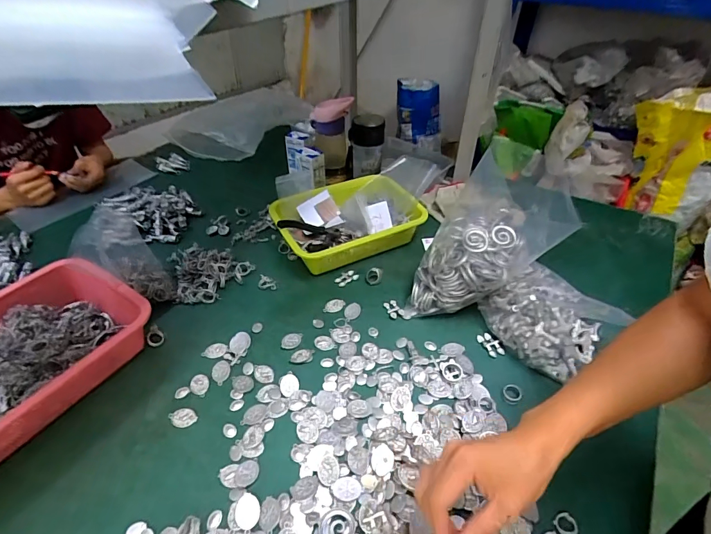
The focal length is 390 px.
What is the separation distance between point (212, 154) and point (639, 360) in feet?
3.508

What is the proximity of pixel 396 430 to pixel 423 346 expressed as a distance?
0.147 m

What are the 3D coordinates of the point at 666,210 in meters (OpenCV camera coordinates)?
(1.147, -0.207, 1.452)

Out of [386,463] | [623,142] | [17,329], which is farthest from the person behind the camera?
[623,142]

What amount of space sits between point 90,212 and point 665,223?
1211mm

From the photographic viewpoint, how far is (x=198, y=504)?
44.4 centimetres

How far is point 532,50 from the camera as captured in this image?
174.7cm

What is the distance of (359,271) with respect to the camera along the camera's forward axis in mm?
733

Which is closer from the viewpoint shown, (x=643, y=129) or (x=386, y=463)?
(x=386, y=463)

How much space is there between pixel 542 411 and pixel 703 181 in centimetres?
152.0

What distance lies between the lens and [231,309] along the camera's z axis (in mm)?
668

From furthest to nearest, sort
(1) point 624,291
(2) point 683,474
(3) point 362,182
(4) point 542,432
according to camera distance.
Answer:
(2) point 683,474 → (3) point 362,182 → (1) point 624,291 → (4) point 542,432

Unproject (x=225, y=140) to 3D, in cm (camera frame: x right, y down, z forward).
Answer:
(-34.4, -33.4, 104.2)

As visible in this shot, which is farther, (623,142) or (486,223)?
(623,142)

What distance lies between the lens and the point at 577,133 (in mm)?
1505

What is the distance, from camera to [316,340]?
24.09 inches

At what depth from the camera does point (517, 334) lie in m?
0.567

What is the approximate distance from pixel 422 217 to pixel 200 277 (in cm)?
41.5

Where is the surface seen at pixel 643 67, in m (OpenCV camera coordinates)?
(1.189, -0.822, 1.629)

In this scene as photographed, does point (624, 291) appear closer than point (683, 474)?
Yes

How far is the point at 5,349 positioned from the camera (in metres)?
0.525

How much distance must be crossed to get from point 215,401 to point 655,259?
2.686ft

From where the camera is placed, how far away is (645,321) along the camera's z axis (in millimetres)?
362
